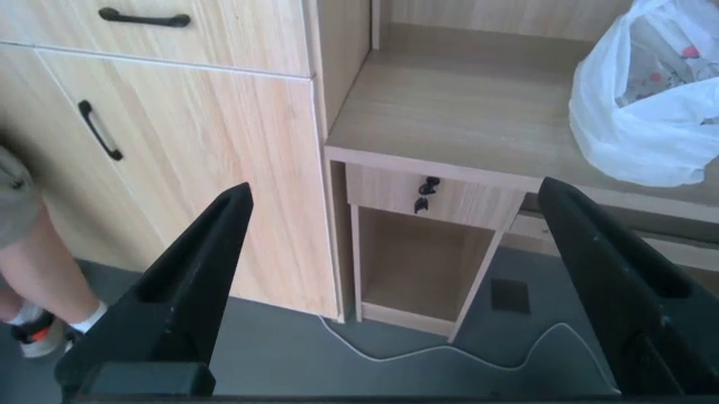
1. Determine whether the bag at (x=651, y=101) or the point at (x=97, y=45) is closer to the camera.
The bag at (x=651, y=101)
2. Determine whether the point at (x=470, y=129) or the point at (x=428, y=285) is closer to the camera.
The point at (x=470, y=129)
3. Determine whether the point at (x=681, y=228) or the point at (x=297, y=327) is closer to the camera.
The point at (x=681, y=228)
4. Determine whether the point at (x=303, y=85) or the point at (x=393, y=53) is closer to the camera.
The point at (x=303, y=85)
